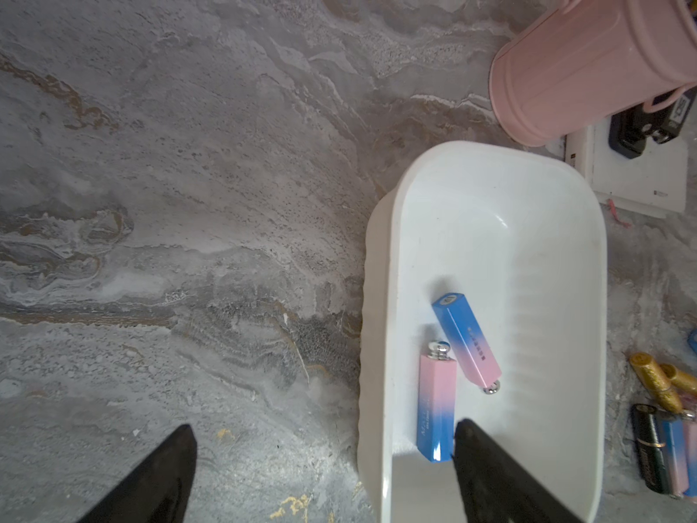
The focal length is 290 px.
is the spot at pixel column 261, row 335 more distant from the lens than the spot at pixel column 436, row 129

no

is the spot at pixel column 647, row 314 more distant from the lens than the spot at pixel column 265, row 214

yes

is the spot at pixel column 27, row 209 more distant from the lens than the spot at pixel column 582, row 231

no

